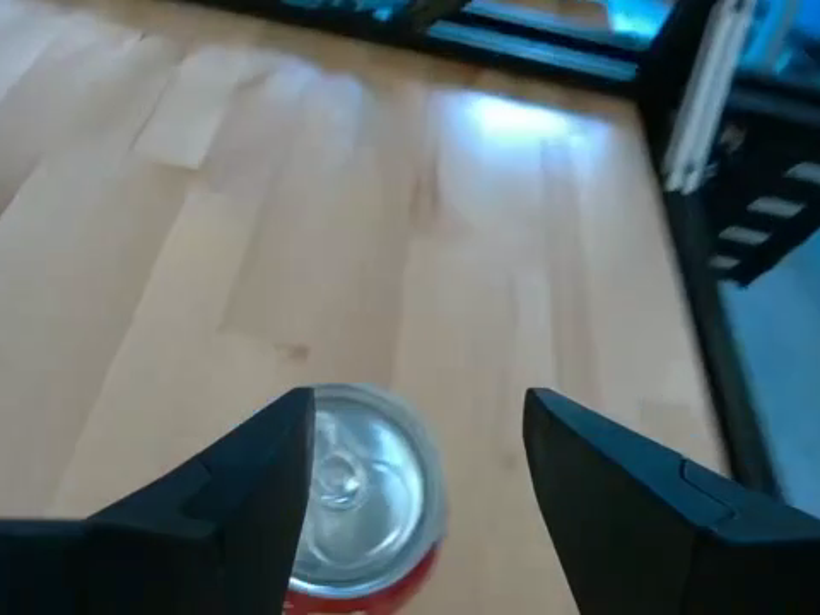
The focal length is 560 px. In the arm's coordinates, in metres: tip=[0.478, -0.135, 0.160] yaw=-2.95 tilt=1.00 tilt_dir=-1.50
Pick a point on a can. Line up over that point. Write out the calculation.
Can: pixel (374, 513)
Spot straight below the gripper: (379, 480)
Gap right in the picture ≈ -0.001 m
Gap up in the picture ≈ -0.008 m
Picture right, in the arm's axes = (cos(yaw), sin(yaw)) = (cos(-2.95), sin(-2.95)) = (-0.982, -0.190)
Picture up, in the arm's axes = (-sin(yaw), cos(yaw)) = (0.190, -0.982)
Move = gap right * picture right + gap up * picture up = -0.001 * (-0.982, -0.190) + (-0.008) * (0.190, -0.982) = (-0.001, 0.008) m
New position = tip + move = (0.478, -0.135) + (-0.001, 0.008) = (0.477, -0.127) m
Distance to move = sqrt((-0.001)^2 + 0.008^2) = 0.008 m
Lined up already (within 0.02 m)? 0.008 < 0.02, so yes
